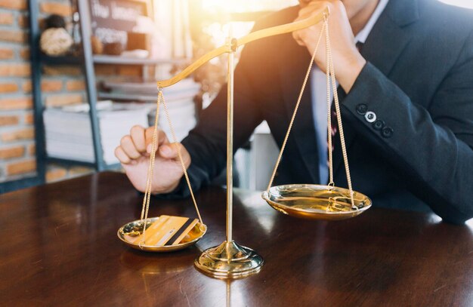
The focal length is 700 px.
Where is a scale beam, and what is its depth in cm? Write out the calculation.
Location: (245, 41)
Opposite edges: (157, 84), (329, 10)
Apparent size = √((329 − 157)² + (84 − 10)²) = 187 px
Actual size ≈ 21.3 cm
Depth = focal length × actual size ÷ apparent size = 700 × 21.3 ÷ 187 = 79.7 cm
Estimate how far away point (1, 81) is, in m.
1.687
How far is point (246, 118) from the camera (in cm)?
146.8
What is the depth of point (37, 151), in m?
1.833
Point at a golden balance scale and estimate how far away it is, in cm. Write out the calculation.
Location: (274, 195)
Opposite edges: (195, 265), (329, 10)
Apparent size = √((329 − 195)² + (265 − 10)²) = 288 px
Actual size ≈ 36.2 cm
Depth = focal length × actual size ÷ apparent size = 700 × 36.2 ÷ 288 = 88.0 cm
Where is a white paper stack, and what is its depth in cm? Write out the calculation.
Location: (80, 133)
Opposite edges: (46, 139), (146, 116)
Apparent size = √((146 − 46)² + (139 − 116)²) = 103 px
Actual size ≈ 26.6 cm
Depth = focal length × actual size ÷ apparent size = 700 × 26.6 ÷ 103 = 180.8 cm
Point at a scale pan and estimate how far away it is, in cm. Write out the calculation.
Location: (316, 201)
Opposite edges: (262, 197), (370, 206)
Apparent size = √((370 − 262)² + (206 − 197)²) = 108 px
Actual size ≈ 13.8 cm
Depth = focal length × actual size ÷ apparent size = 700 × 13.8 ÷ 108 = 89.4 cm
